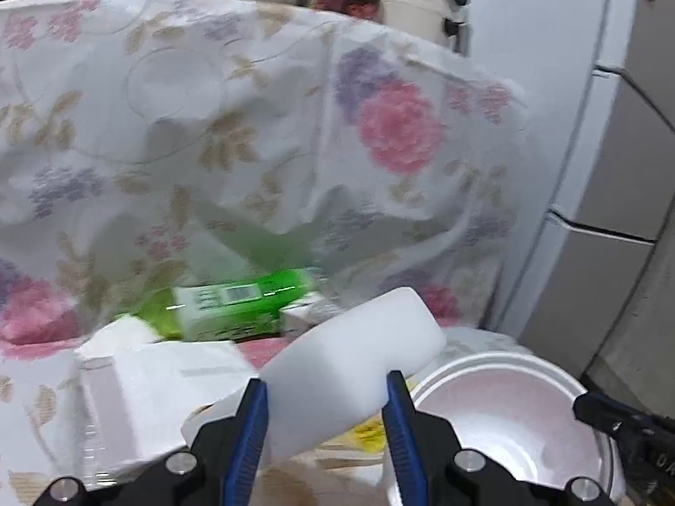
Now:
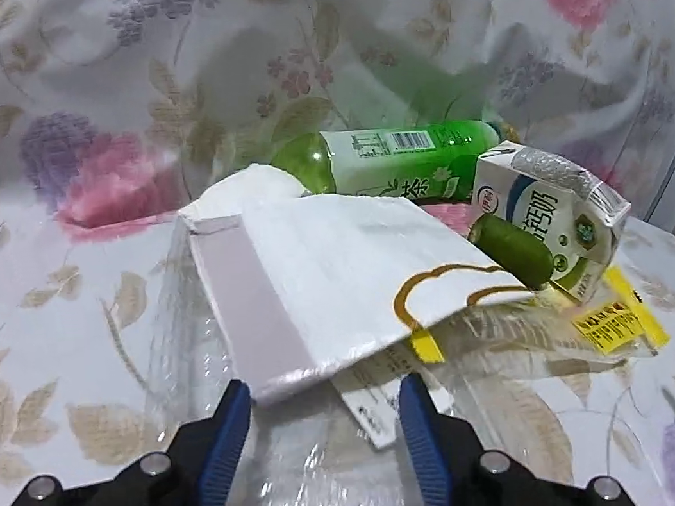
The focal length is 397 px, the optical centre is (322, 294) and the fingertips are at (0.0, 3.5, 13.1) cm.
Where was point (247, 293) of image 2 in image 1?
[113, 412]
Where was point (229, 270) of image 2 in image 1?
[104, 395]
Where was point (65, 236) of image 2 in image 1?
out of view
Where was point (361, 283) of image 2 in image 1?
[178, 409]
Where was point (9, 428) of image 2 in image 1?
out of view
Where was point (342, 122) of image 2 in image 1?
[195, 276]
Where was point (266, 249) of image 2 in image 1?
[126, 384]
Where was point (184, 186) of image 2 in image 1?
[83, 322]
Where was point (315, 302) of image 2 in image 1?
[150, 420]
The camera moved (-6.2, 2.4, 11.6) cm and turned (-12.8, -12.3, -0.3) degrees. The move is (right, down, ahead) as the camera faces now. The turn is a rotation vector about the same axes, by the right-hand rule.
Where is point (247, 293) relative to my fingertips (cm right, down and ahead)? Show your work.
Same point in image 1: (113, 412)
Lens distortion: too large to triangulate
Depth by eye: about 17.1 cm
Right of the camera = (x - centre x) * depth / focal length = (247 - 322) * 17.1 / 397 = -3.2 cm
Down from the camera = (y - centre y) * depth / focal length = (293 - 294) * 17.1 / 397 = 0.0 cm
Offset = (right, down, depth) - fingertips = (-3.2, 0.0, 17.1) - (0.0, 3.5, 13.1) = (-3.2, -3.5, 4.0) cm
Would closing now pinch that exact spot? no
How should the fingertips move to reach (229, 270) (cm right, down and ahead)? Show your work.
Same point in image 1: (104, 395)
Lens distortion: too large to triangulate
Depth by eye: about 18.2 cm
Right of the camera = (x - centre x) * depth / focal length = (229 - 322) * 18.2 / 397 = -4.3 cm
Down from the camera = (y - centre y) * depth / focal length = (270 - 294) * 18.2 / 397 = -1.1 cm
Offset = (right, down, depth) - fingertips = (-4.3, -1.1, 18.2) - (0.0, 3.5, 13.1) = (-4.3, -4.6, 5.1) cm
Would closing now pinch that exact spot? no
